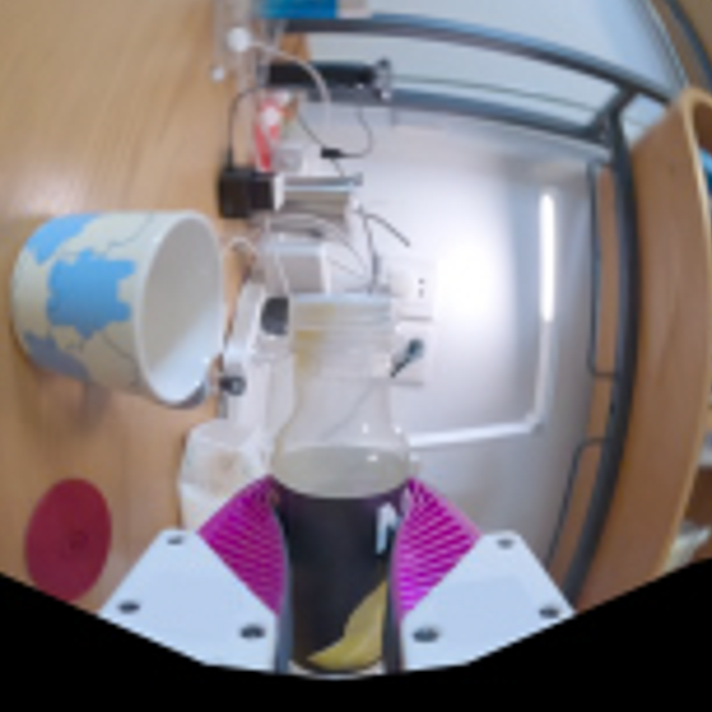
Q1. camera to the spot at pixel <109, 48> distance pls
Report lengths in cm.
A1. 14.7cm

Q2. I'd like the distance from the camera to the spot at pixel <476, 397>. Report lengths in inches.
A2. 22.9in

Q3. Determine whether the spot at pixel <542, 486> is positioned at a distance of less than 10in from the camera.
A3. no

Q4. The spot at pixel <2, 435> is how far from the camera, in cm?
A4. 13.2cm

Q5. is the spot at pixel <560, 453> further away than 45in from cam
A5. no

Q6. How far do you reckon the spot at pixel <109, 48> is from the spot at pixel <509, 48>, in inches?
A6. 17.6in

